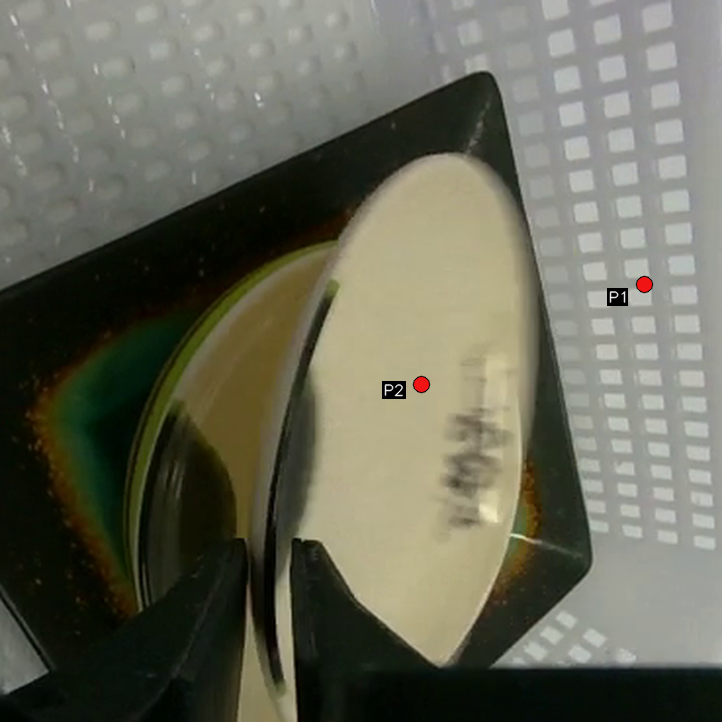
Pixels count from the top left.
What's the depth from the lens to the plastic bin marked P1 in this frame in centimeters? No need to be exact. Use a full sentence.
The plastic bin marked P1 sits 24 centimeters from the camera.

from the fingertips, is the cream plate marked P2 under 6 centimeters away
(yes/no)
no

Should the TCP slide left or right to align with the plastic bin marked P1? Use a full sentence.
To bring the tool in line with the plastic bin marked P1, nudge it right.

